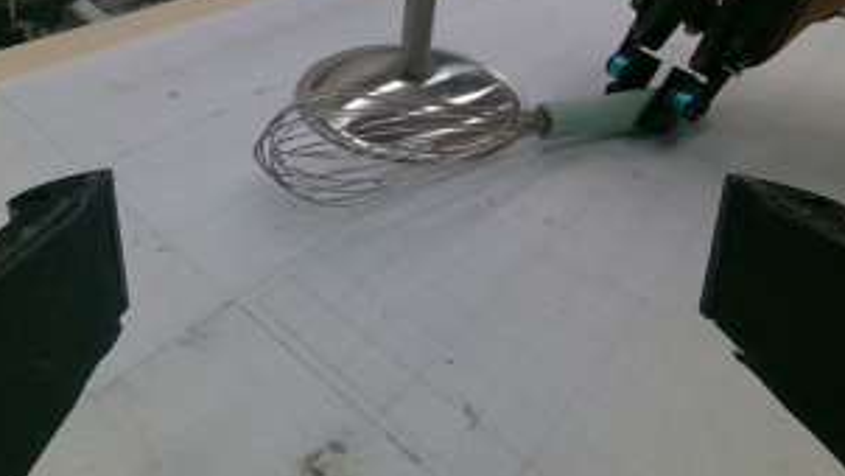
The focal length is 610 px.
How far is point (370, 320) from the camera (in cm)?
25.0
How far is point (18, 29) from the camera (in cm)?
108.3
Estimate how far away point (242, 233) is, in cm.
29.0
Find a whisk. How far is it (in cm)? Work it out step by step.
Location: (353, 144)
Endpoints: (255, 157), (636, 115)
Span in the image = sqrt((636 - 255)^2 + (157 - 115)^2) = 383 px
Physical span: about 22.9 cm
Distance = focal length * physical span / span in the image = 610 * 22.9 / 383 = 36.5 cm
